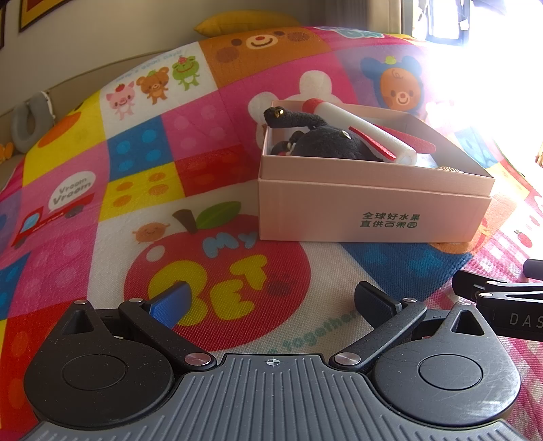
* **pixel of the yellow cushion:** [247, 22]
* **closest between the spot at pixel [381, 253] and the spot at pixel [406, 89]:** The spot at pixel [381, 253]
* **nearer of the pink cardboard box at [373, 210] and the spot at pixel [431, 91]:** The pink cardboard box at [373, 210]
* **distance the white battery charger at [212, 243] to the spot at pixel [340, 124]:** Not found
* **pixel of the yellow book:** No yellow book in this image
